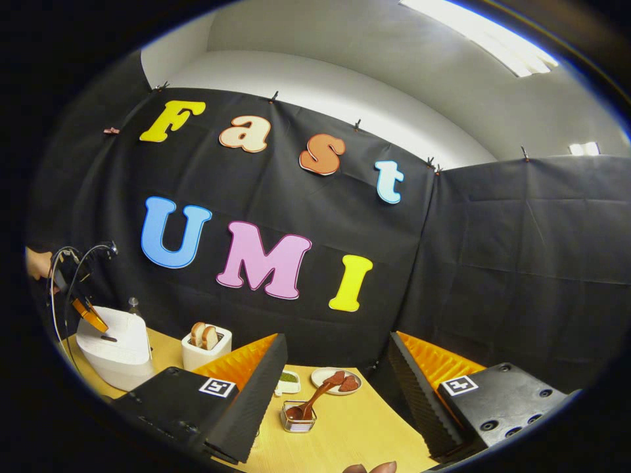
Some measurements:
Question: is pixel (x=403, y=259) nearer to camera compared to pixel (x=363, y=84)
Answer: yes

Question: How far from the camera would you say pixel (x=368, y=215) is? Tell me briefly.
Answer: Approximately 101.5 centimetres.

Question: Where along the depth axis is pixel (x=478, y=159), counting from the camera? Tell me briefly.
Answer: Roughly 170.1 centimetres from the viewpoint.

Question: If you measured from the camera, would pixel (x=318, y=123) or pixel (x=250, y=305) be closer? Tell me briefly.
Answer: That would be pixel (x=250, y=305).

